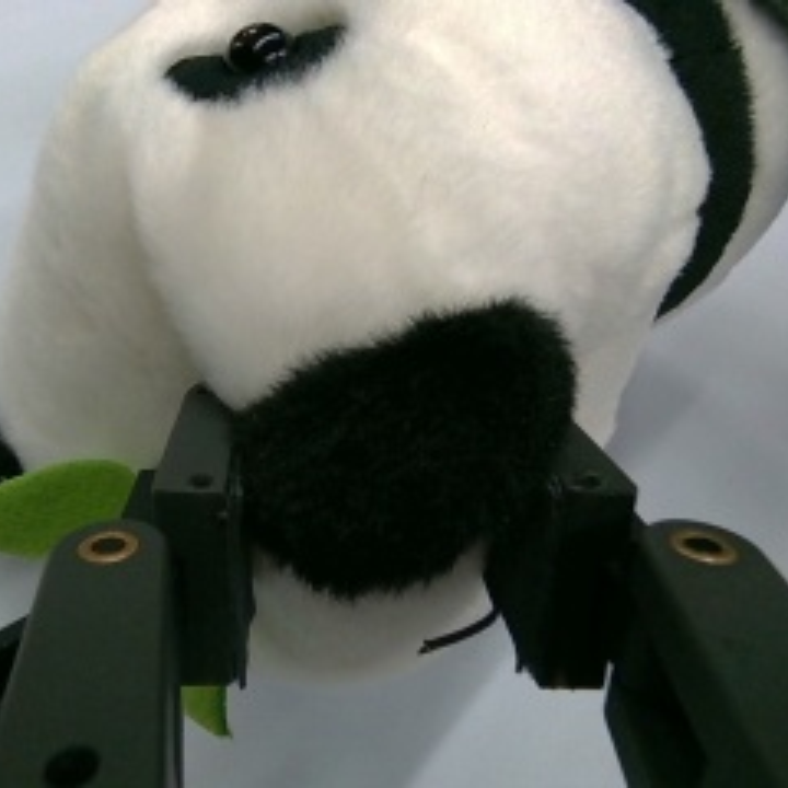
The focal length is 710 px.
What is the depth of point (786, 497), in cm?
23.7
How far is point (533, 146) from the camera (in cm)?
10.1
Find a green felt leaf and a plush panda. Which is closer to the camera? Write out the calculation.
Green felt leaf: at (11, 517), depth ≈ 13.2 cm
Plush panda: at (389, 201), depth ≈ 10.2 cm
Comparison: 10.2 < 13.2
Answer: plush panda
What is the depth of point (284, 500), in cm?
8.4
